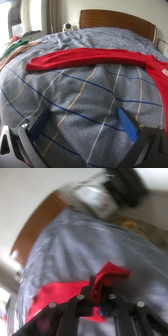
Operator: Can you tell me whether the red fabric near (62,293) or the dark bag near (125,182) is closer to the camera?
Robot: the red fabric
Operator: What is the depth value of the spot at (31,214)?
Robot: 144.8 cm
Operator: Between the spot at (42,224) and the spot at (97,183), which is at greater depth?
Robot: the spot at (42,224)
